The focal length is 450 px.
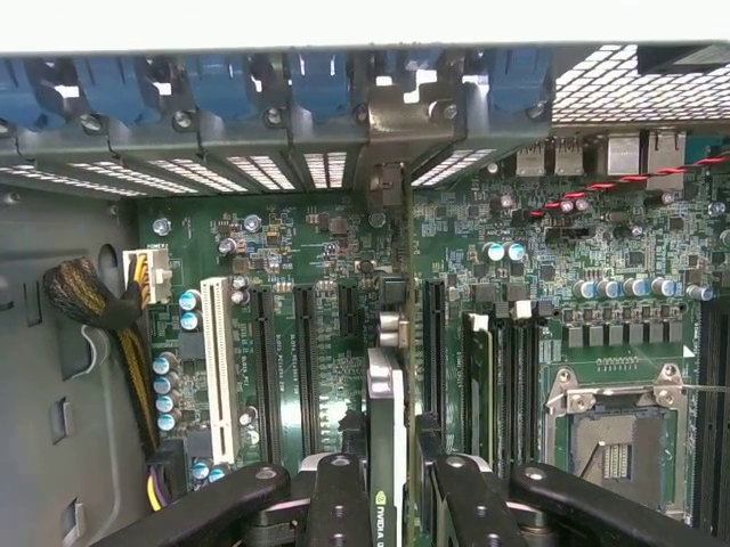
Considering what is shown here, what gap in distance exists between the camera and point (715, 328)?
0.745 feet

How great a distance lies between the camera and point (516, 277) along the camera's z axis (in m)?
0.221

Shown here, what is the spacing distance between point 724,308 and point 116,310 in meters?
0.273

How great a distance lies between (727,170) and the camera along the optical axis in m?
0.222

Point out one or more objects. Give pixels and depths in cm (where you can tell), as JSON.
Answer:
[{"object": "processor socket", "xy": [616, 440], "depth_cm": 23.0}, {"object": "green motherboard", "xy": [308, 245], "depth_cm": 21.4}, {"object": "gpu", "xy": [384, 427]}]

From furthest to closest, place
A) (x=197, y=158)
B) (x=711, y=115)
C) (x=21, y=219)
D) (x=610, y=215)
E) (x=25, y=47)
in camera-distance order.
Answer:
(x=610, y=215) → (x=711, y=115) → (x=21, y=219) → (x=197, y=158) → (x=25, y=47)

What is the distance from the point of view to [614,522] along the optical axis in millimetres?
82

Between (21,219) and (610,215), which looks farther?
(610,215)

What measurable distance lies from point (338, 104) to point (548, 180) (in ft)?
0.492

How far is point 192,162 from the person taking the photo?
0.122m

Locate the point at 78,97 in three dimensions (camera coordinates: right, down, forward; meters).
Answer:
(-0.062, -0.040, 0.097)

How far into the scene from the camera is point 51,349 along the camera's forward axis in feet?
0.501

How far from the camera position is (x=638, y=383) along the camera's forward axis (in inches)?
9.02

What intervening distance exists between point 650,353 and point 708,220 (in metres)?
0.074

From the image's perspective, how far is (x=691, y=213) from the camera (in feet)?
0.735

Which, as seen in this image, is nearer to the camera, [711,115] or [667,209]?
[711,115]

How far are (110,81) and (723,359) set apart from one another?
0.286 m

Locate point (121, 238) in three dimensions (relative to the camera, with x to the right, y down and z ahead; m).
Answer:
(-0.111, -0.018, 0.203)
